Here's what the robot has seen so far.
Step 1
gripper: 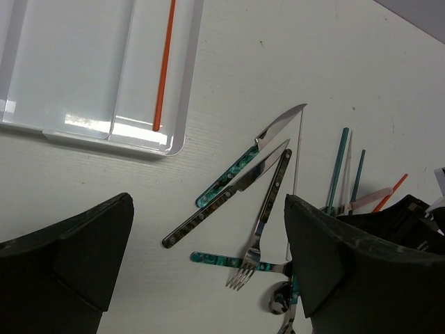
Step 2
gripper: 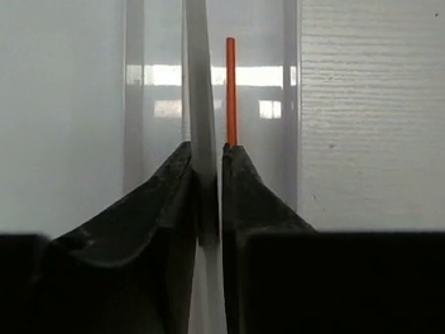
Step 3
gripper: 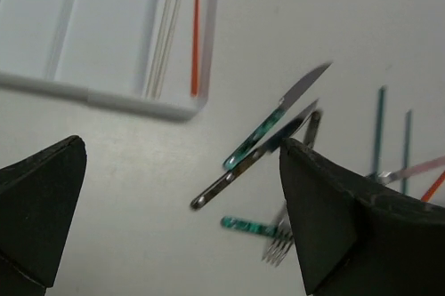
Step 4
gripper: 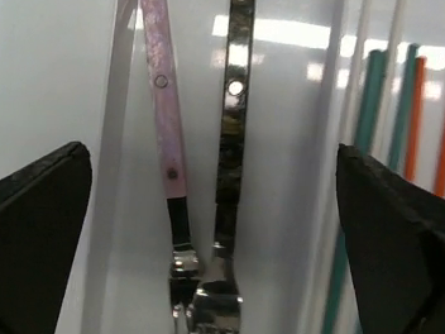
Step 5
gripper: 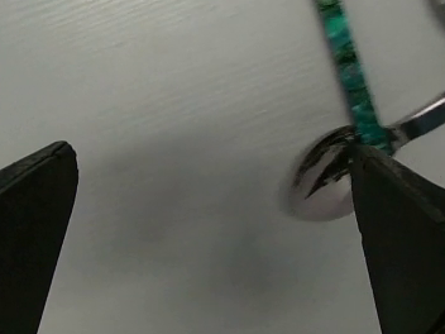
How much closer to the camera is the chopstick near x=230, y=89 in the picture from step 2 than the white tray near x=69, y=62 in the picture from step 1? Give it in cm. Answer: 4 centimetres.
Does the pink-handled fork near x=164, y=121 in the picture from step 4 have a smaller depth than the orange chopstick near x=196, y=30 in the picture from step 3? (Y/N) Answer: Y.
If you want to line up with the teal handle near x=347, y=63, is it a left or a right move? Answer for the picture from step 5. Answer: Right.
